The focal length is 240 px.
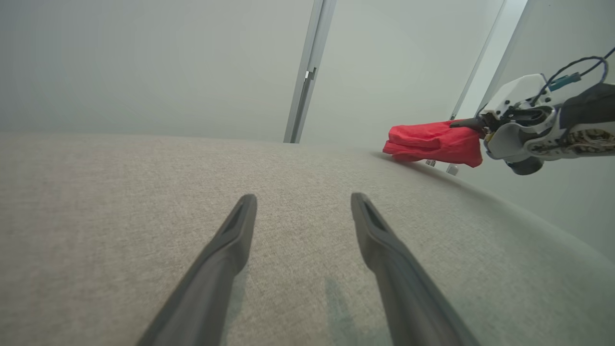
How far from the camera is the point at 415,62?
92.8 cm

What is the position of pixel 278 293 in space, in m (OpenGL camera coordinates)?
(-0.013, -0.058, -0.110)

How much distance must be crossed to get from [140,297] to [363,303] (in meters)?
0.099

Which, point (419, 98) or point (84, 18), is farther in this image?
point (419, 98)

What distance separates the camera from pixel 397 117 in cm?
102.7

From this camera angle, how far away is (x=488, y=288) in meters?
0.157

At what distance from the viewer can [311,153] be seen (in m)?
0.317

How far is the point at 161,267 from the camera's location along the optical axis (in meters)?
0.106

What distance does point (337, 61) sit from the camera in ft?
2.408

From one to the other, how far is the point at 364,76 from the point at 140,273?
851mm

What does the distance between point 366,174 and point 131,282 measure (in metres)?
0.246

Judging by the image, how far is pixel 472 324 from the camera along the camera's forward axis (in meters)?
0.126

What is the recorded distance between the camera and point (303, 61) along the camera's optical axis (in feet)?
2.190

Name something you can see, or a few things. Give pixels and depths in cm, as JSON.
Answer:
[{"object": "garment", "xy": [432, 144], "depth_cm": 38.9}, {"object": "metal post", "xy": [302, 86], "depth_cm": 70.8}]

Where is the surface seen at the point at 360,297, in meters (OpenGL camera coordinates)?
(0.027, -0.066, -0.121)

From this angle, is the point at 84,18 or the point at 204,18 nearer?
the point at 84,18

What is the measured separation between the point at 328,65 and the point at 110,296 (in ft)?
2.438

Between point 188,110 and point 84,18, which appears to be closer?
point 84,18
